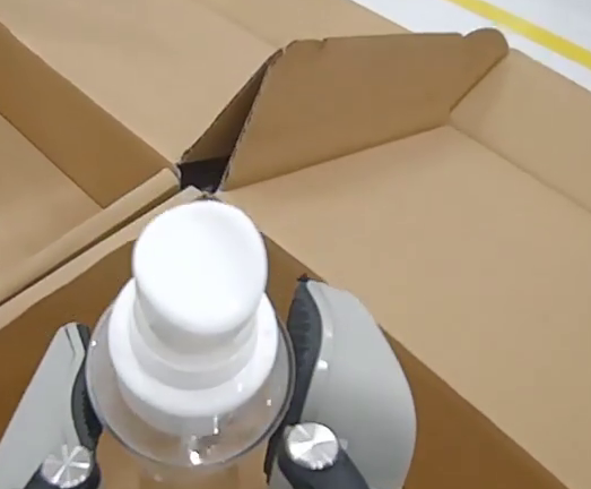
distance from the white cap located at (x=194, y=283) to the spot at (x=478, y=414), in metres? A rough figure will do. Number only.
0.13
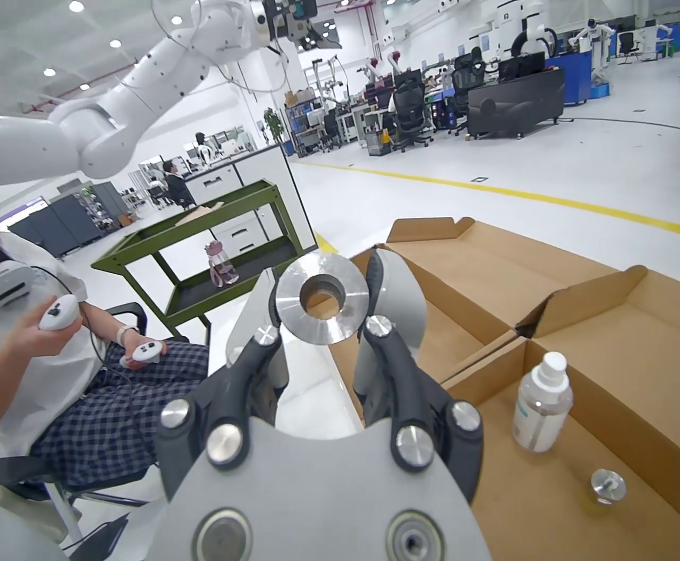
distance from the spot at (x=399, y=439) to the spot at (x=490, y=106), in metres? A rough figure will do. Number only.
4.02
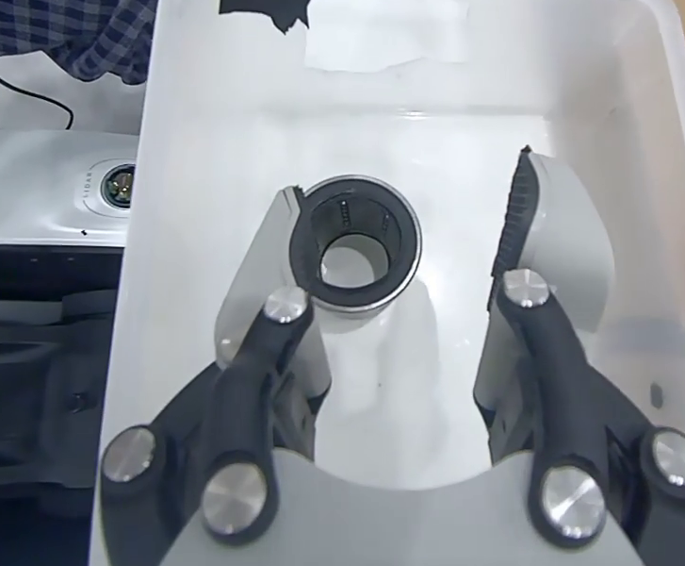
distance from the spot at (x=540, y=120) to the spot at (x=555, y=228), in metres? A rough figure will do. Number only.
0.18
